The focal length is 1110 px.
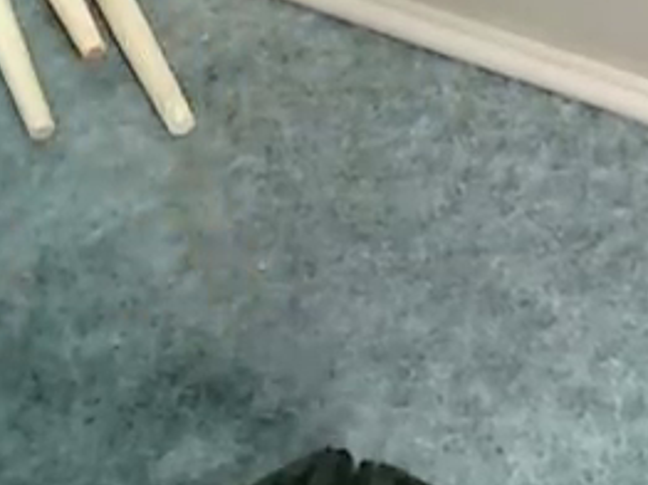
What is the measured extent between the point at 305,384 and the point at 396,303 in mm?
18

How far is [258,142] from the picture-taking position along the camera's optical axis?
0.576ft

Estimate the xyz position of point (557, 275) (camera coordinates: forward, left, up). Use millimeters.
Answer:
(164, -35, -5)

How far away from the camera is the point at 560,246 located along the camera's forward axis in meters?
0.166

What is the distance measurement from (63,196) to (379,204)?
48 mm

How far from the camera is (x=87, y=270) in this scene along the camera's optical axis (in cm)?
17.0

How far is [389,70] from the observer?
0.179m

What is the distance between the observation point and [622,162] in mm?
171

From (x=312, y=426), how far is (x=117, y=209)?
4.5 cm

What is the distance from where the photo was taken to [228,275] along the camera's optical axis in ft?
0.551

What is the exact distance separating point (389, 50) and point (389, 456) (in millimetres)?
66

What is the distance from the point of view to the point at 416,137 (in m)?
0.174

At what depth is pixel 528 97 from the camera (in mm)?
176

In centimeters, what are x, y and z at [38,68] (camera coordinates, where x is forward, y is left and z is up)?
(18.3, 4.5, 2.7)

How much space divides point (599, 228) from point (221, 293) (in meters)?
0.058

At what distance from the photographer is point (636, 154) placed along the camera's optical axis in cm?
17.1

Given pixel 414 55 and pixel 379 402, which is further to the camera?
pixel 414 55

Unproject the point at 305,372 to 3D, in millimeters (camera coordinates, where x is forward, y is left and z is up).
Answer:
(162, 3, -19)

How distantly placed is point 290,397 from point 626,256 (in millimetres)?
55
